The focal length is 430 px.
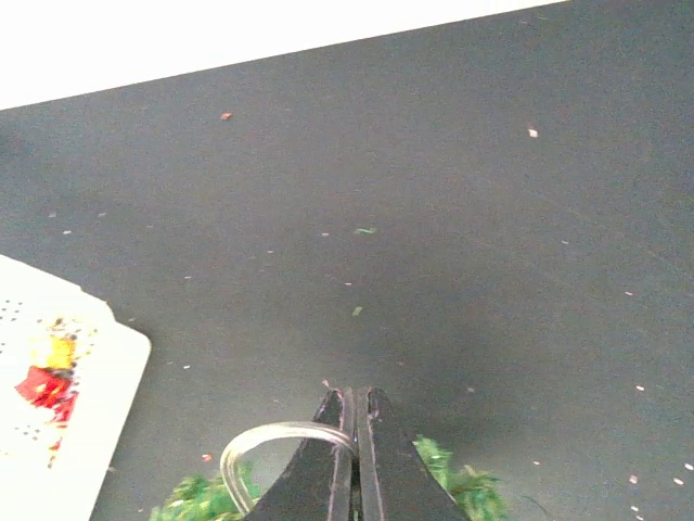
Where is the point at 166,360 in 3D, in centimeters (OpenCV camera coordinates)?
(-19.8, 11.1, 47.4)

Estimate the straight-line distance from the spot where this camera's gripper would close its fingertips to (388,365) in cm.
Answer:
31.8

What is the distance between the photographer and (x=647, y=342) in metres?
0.348

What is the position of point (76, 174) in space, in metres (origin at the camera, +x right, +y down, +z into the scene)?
(-0.364, -0.120, 0.575)

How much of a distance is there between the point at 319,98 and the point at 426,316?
0.275 metres

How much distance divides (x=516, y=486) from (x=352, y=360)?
0.176 meters

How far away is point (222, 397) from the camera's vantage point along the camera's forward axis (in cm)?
44.5

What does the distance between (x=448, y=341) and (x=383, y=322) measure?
0.209 feet

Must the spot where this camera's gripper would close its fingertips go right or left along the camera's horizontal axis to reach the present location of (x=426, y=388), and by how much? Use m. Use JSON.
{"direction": "right", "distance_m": 0.074}

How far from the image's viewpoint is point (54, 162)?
1.941 feet

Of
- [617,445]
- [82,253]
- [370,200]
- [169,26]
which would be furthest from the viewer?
[82,253]

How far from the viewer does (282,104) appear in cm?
50.0

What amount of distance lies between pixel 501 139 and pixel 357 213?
0.526ft

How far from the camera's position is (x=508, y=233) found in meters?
0.398

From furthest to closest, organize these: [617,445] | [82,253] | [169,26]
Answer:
1. [82,253]
2. [169,26]
3. [617,445]

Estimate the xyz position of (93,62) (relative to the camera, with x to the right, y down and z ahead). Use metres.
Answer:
(-0.322, -0.258, 0.543)

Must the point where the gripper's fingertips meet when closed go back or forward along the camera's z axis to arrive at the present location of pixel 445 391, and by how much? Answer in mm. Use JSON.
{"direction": "forward", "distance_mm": 290}

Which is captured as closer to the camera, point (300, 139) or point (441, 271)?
point (441, 271)

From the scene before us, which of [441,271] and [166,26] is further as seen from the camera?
[166,26]

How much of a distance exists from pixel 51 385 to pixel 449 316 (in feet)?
1.436

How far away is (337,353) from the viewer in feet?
1.379

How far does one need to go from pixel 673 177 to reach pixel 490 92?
0.182 metres

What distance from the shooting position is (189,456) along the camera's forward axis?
0.442 metres

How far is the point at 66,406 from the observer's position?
0.477m

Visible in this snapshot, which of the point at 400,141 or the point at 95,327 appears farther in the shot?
the point at 95,327

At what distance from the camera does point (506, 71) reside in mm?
430

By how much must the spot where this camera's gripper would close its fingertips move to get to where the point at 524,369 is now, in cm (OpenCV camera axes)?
(15.6, 6.1, 27.5)
